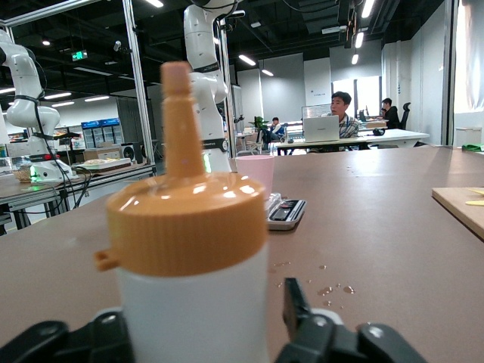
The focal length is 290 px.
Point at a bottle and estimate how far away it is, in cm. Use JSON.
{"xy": [187, 253], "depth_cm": 7.9}
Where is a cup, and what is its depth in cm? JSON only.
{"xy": [258, 166], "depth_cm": 54.4}
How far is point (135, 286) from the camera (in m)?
0.082
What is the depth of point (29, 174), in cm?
157.4
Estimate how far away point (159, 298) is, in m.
0.082
